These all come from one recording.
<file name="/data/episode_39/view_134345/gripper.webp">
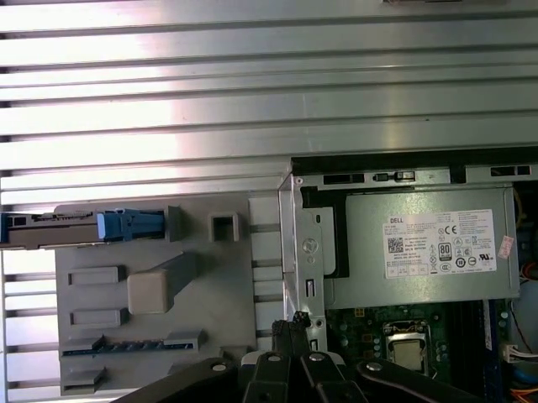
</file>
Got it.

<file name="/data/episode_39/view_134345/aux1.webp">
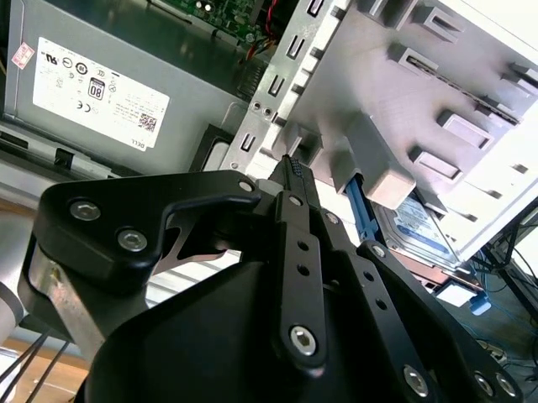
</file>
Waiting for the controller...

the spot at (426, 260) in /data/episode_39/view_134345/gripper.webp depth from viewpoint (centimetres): 22.4
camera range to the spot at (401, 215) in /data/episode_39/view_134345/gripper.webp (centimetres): 22.4
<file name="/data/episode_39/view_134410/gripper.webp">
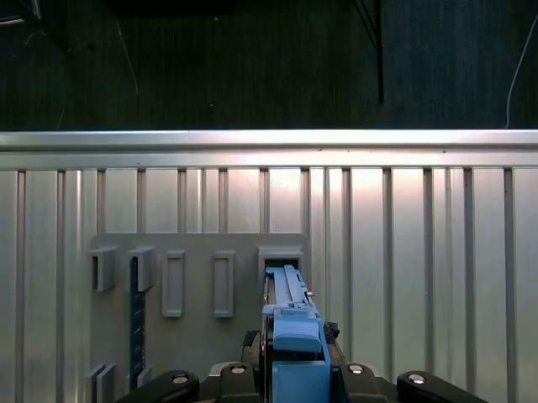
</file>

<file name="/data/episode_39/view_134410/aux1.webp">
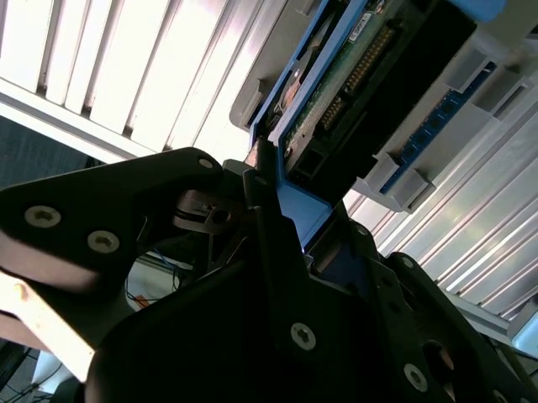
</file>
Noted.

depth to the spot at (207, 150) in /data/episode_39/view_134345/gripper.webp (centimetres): 38.1
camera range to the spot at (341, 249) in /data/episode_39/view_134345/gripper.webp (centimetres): 21.1
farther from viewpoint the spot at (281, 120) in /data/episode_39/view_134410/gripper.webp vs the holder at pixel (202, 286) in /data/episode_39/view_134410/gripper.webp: spot at (281, 120) in /data/episode_39/view_134410/gripper.webp
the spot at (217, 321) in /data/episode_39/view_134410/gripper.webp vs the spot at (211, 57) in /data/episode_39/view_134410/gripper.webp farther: spot at (211, 57) in /data/episode_39/view_134410/gripper.webp
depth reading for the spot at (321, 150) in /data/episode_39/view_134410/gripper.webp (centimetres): 32.2
